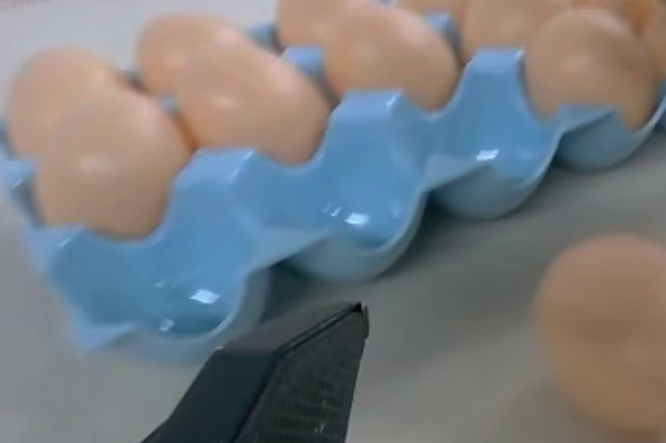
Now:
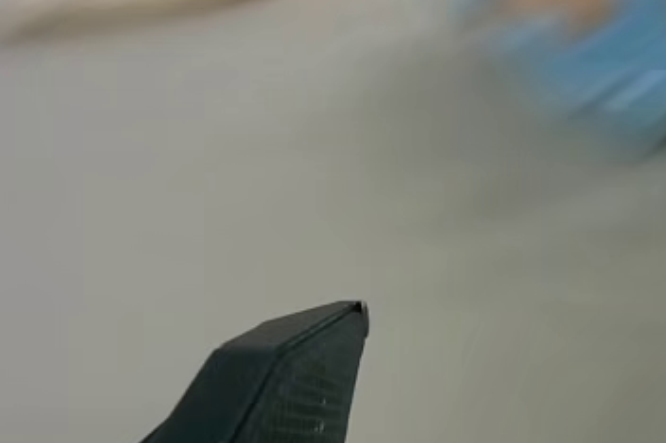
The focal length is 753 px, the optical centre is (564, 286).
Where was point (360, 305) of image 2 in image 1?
on the gripper
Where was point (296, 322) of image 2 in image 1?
on the gripper
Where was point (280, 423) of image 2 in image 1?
on the gripper
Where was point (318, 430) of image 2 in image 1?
on the gripper
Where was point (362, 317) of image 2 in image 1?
on the gripper
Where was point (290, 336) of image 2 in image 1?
on the gripper
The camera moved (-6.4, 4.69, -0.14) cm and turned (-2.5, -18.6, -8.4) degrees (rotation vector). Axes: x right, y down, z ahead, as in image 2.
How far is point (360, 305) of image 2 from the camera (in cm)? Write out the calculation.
In image 1: it moves with the camera, so can't triangulate
Estimated depth ≈ 10.2 cm
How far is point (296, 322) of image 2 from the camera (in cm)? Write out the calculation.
In image 1: it moves with the camera, so can't triangulate
Estimated depth ≈ 8.9 cm
